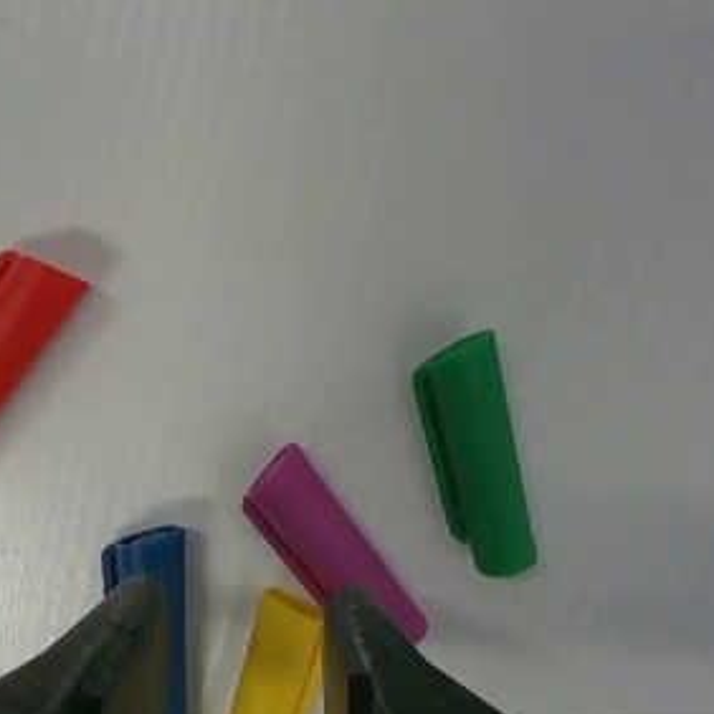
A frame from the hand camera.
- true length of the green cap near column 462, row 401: 4 centimeters
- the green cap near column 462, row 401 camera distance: 16 centimeters
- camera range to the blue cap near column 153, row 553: 17 centimeters
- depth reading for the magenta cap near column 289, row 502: 17 centimeters
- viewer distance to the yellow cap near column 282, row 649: 18 centimeters
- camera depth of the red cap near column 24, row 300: 16 centimeters
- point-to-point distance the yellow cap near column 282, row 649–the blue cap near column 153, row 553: 3 centimeters
